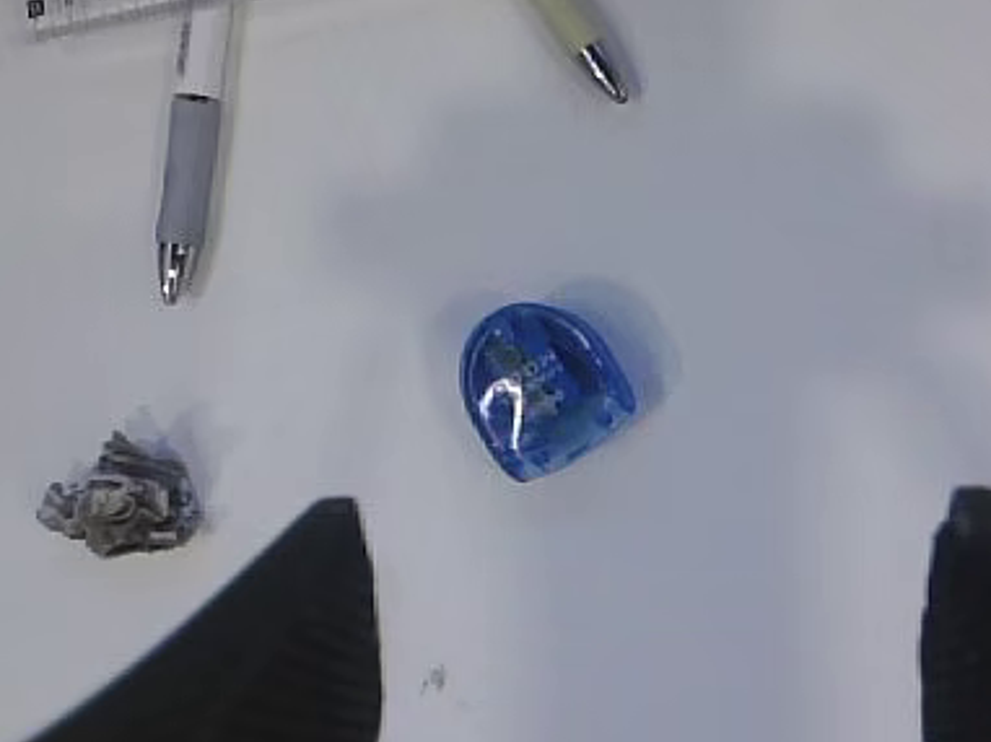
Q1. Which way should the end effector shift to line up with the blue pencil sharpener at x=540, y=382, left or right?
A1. It's left for the blue pencil sharpener at x=540, y=382.

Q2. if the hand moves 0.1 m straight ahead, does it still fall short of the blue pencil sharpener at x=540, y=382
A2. Yes

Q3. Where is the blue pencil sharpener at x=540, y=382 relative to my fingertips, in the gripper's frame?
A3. The gripper should go 0.021 m to the left, 0.079 m down and 0.167 m forward.

